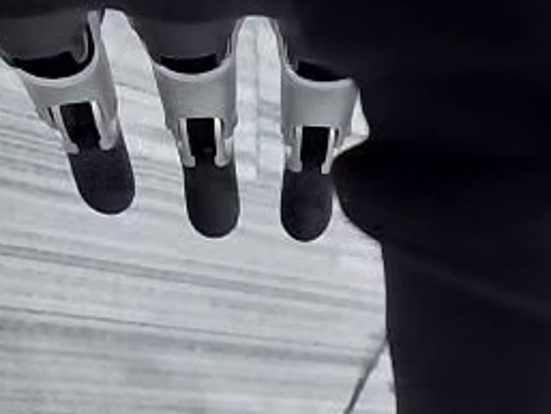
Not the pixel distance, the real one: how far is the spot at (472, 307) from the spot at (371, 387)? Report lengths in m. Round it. 0.69m
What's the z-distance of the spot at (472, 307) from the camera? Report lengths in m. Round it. 0.06m
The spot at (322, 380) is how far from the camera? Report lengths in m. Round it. 0.69m
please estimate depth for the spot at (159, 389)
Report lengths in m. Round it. 0.62m
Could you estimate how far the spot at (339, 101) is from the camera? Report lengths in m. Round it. 0.14m
